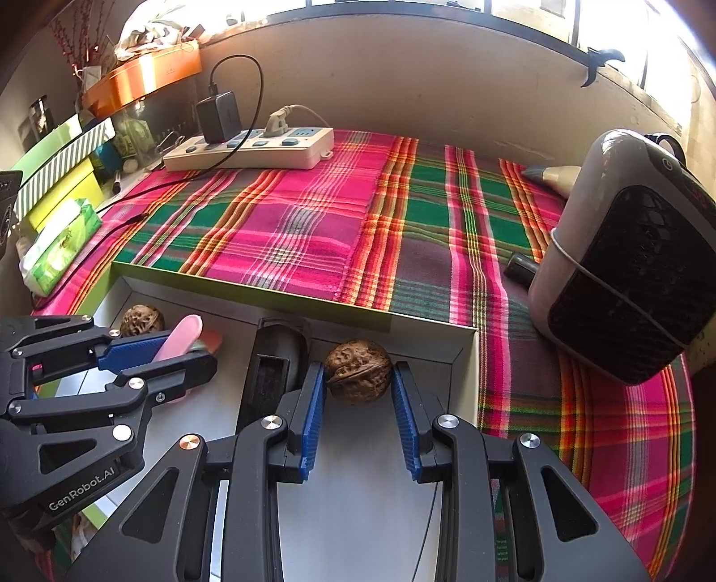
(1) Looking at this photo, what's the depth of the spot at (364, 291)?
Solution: approx. 16.8cm
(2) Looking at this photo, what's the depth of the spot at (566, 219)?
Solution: approx. 10.3cm
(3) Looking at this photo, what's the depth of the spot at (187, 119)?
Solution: approx. 38.8cm
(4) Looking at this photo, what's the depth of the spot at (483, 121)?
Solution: approx. 31.8cm
